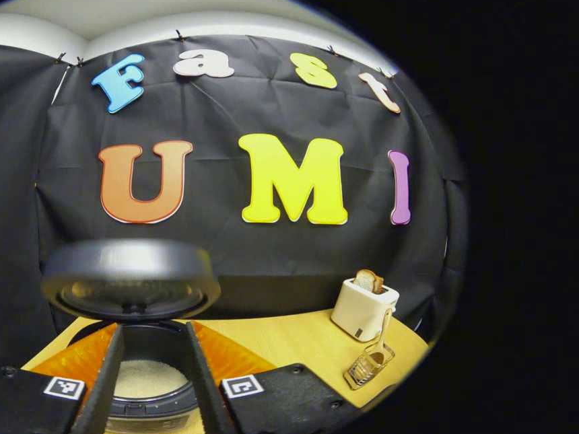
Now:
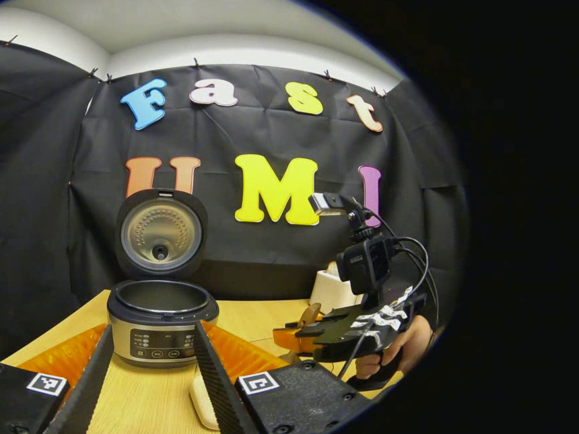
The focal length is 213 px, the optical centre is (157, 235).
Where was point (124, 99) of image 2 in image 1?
[95, 80]
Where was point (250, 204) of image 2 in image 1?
[262, 200]
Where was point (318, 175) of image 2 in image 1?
[344, 161]
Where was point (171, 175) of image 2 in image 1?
[155, 165]
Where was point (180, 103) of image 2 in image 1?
[163, 77]
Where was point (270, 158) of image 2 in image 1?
[284, 138]
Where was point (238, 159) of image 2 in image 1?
[242, 141]
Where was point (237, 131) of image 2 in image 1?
[237, 105]
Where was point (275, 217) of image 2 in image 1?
[294, 216]
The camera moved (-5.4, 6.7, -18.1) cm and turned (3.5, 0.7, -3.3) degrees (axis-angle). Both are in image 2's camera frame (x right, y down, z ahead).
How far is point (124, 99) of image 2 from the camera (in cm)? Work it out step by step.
In image 1: (95, 80)
Lens distortion: too large to triangulate
Estimated depth ≈ 88.2 cm
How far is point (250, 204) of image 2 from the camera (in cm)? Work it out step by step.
In image 1: (262, 200)
Lens distortion: too large to triangulate
Estimated depth ≈ 71.1 cm
